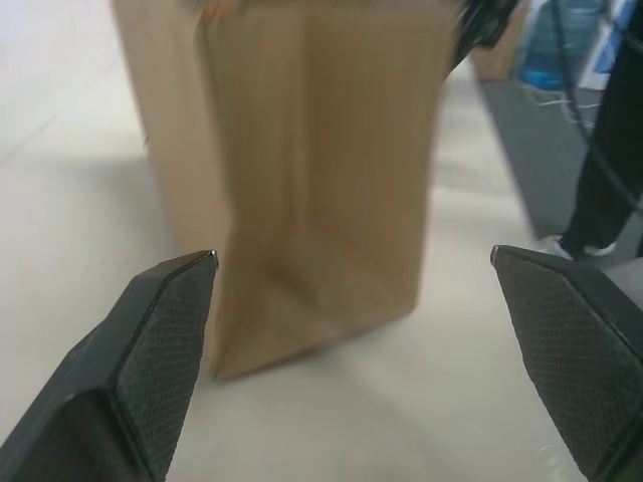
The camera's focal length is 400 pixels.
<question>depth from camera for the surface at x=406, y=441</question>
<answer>~14.0 cm</answer>
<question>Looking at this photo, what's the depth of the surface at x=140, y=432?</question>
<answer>~6.0 cm</answer>
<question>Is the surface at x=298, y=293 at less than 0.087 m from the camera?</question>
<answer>Nope</answer>
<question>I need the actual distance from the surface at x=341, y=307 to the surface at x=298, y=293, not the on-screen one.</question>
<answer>~2.0 cm</answer>
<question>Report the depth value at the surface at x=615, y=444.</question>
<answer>~6.2 cm</answer>
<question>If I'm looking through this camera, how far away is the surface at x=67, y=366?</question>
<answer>~5.8 cm</answer>
